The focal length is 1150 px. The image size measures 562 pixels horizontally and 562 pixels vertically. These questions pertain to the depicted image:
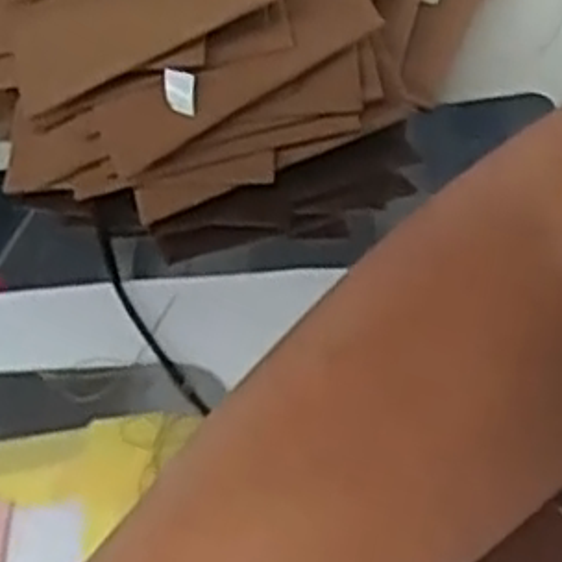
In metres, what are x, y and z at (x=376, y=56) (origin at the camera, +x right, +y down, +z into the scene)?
(0.036, -0.084, 0.425)

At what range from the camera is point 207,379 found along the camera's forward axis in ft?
1.299

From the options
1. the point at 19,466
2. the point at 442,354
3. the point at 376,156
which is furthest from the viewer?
the point at 376,156

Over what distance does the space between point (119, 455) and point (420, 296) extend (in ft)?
0.483

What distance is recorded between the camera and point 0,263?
27.03 inches

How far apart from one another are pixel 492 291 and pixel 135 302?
180 mm

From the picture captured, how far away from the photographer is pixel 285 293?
0.408m

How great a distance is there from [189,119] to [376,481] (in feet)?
0.626

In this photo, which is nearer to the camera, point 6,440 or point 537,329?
point 537,329

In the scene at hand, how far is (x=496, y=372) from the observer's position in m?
0.272

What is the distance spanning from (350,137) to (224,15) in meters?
0.064

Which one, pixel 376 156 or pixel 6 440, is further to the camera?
pixel 376 156

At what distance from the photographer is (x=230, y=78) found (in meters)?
0.421

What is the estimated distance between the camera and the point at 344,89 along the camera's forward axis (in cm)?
41.6

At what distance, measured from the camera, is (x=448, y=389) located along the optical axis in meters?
0.271

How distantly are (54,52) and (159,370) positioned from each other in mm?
129

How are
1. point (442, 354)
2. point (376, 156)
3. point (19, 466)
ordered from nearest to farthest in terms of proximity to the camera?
point (442, 354), point (19, 466), point (376, 156)

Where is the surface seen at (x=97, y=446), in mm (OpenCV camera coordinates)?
(-59, 53, 390)

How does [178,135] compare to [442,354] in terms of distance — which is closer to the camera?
[442,354]

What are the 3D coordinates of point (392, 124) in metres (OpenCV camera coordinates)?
(0.042, -0.059, 0.429)

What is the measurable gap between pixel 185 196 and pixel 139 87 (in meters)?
0.044

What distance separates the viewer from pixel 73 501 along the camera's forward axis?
0.382 meters

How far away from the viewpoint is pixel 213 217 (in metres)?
0.445
